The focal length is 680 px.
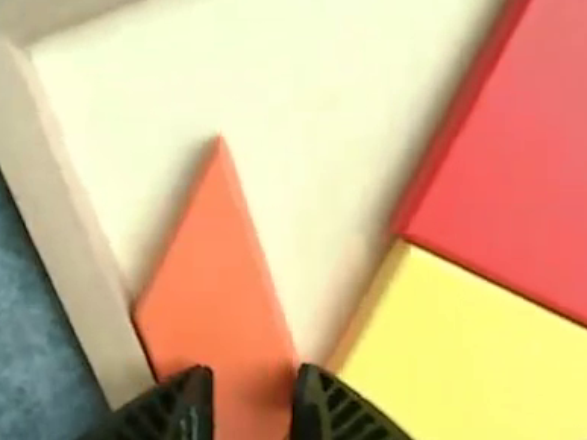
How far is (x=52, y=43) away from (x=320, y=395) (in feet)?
0.237

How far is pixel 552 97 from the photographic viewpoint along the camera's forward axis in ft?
0.385

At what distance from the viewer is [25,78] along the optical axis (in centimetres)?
10.9

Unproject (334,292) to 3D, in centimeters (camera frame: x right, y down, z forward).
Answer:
(0.8, 1.3, 12.7)

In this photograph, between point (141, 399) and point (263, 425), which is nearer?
point (141, 399)

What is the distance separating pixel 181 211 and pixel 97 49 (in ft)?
0.100

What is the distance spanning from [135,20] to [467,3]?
0.181ft

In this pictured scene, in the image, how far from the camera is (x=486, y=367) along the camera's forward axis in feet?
0.415

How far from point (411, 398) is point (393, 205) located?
36 mm

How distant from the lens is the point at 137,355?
0.403 feet

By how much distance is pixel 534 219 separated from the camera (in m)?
0.121

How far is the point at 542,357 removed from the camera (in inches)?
5.00

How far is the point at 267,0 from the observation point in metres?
0.115

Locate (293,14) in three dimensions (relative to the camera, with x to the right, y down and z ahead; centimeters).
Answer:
(0.0, -3.4, 11.6)

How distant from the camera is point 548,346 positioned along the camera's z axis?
0.127 m

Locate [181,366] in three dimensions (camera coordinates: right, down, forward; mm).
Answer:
(-21, 27, 124)

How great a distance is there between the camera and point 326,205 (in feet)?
0.407

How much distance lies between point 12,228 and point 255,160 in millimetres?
46
